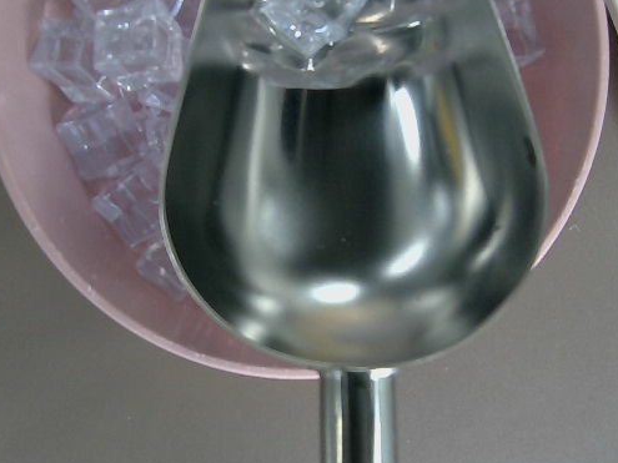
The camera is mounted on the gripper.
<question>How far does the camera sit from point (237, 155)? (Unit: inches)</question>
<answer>It's roughly 6.1 inches from the lens.</answer>
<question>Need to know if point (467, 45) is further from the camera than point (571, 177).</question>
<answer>no</answer>
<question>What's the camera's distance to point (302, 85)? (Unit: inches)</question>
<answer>Its depth is about 6.4 inches.</answer>
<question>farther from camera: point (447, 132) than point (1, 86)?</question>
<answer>no</answer>
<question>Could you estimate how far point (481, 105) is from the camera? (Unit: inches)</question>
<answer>Somewhere near 6.1 inches.</answer>
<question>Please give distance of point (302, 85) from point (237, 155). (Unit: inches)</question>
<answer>About 1.1 inches, straight-line.</answer>
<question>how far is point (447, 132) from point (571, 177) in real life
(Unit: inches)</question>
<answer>~2.7 inches</answer>
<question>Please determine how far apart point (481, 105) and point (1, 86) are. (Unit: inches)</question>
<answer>Around 5.8 inches.</answer>
